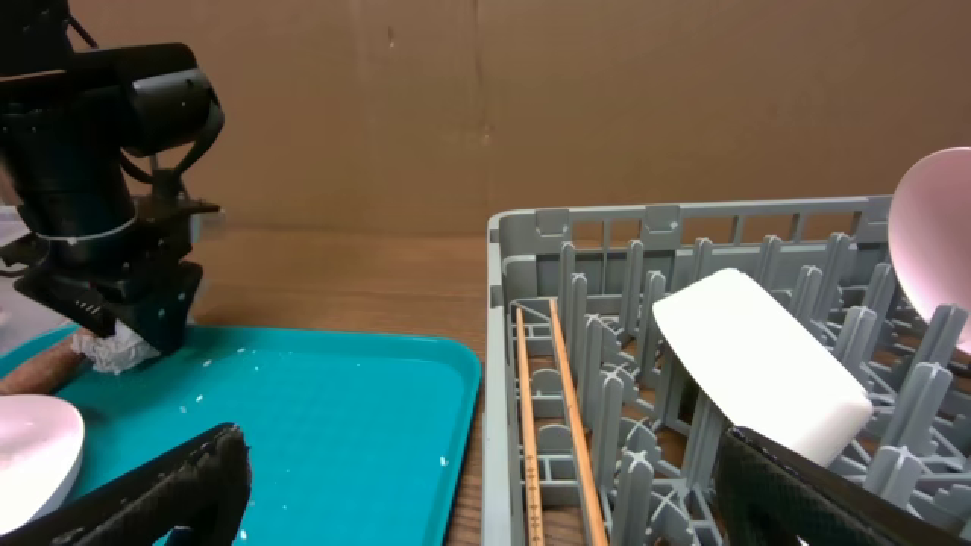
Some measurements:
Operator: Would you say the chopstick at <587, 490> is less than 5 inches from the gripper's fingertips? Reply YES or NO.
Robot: NO
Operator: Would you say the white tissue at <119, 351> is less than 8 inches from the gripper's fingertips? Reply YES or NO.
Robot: NO
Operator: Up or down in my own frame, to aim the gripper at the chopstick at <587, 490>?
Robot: down
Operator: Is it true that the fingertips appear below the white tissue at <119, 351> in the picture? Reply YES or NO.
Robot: YES
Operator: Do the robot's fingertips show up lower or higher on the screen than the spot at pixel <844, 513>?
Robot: higher
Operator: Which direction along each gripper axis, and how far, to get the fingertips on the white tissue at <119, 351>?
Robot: left: 11.5 inches, then down: 5.9 inches, then forward: 10.0 inches
